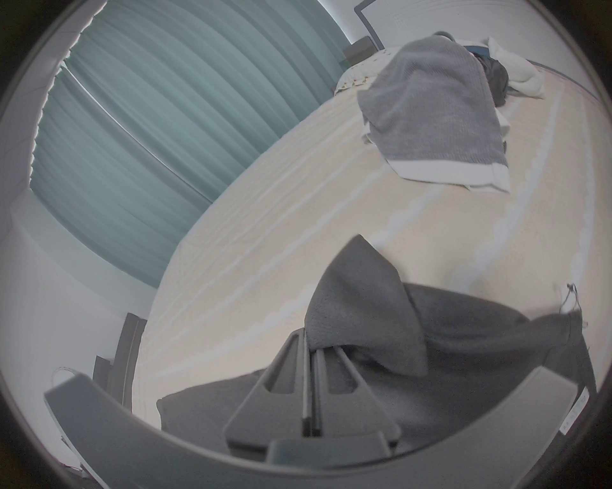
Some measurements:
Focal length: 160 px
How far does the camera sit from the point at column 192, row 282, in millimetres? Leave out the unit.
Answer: 408
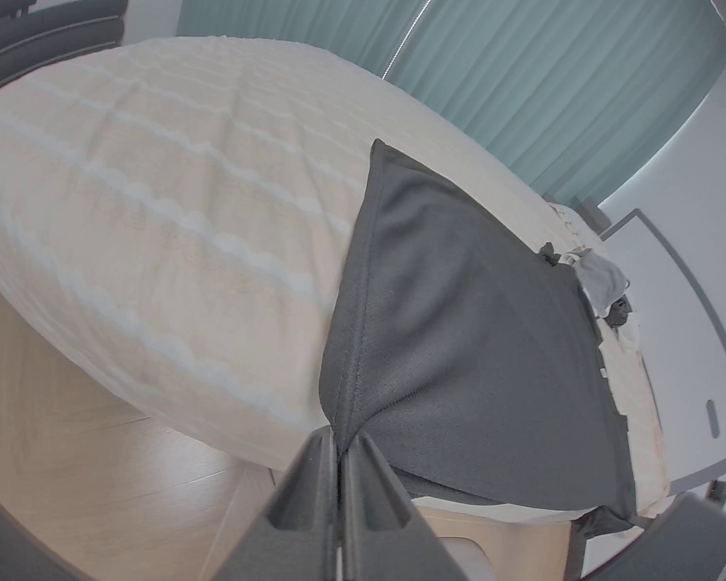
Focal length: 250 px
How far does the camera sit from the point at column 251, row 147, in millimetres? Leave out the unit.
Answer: 213
